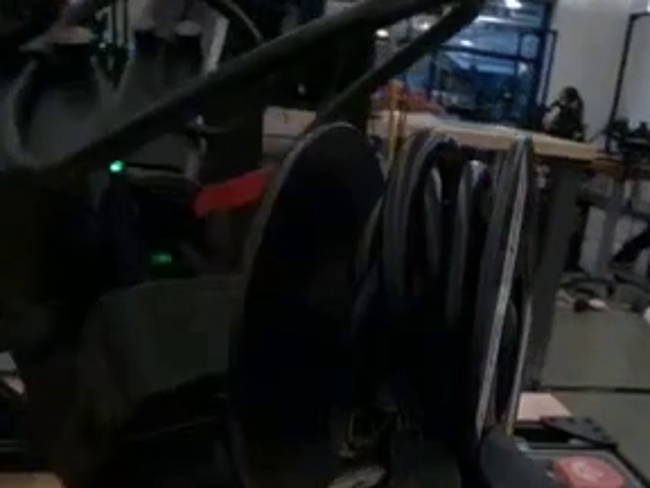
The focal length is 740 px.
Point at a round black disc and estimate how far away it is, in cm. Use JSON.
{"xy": [290, 373], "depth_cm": 12.7}
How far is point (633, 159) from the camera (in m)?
4.145
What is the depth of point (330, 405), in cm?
13.0
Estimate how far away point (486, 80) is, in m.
5.094
